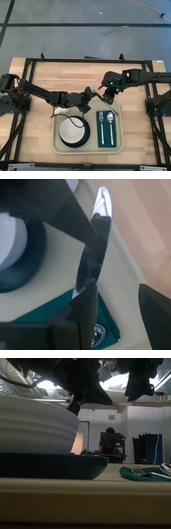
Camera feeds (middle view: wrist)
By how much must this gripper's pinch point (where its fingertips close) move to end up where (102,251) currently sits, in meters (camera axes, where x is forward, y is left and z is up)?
(0.024, 0.009, 0.030)

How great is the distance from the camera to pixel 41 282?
0.340 meters

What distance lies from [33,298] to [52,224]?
26.3 centimetres

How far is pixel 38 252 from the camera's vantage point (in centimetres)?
32.1

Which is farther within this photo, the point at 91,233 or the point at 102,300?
the point at 102,300

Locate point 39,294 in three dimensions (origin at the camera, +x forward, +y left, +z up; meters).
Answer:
(0.339, 0.096, -0.063)

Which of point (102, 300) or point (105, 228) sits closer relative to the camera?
point (105, 228)

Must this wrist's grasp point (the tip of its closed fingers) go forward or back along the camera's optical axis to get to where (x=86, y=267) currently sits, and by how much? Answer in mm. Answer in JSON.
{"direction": "forward", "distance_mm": 27}

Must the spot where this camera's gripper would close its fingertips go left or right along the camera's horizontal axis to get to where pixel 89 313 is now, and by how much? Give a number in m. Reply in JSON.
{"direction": "left", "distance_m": 0.022}

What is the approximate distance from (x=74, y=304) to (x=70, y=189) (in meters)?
0.082

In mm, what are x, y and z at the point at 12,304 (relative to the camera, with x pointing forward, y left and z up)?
(357, 159, -87)

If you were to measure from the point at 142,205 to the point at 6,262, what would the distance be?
272 mm

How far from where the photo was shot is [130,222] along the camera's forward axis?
11.49 inches

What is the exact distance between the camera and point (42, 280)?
1.114 ft

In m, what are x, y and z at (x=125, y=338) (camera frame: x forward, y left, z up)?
(0.276, -0.074, -0.138)

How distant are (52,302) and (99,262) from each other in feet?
0.732

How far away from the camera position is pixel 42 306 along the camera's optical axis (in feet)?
1.089

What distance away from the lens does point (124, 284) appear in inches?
11.23

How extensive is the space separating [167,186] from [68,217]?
0.846 ft

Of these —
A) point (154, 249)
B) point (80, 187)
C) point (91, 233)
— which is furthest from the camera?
point (80, 187)

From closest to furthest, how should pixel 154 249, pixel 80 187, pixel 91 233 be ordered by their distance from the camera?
pixel 91 233 → pixel 154 249 → pixel 80 187

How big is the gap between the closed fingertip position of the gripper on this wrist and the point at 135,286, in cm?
18.6

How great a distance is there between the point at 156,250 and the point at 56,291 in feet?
0.707

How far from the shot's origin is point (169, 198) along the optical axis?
272mm

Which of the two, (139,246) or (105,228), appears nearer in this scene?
(105,228)

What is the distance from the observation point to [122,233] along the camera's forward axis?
29.5 centimetres

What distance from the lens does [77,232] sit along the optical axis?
12.2 cm
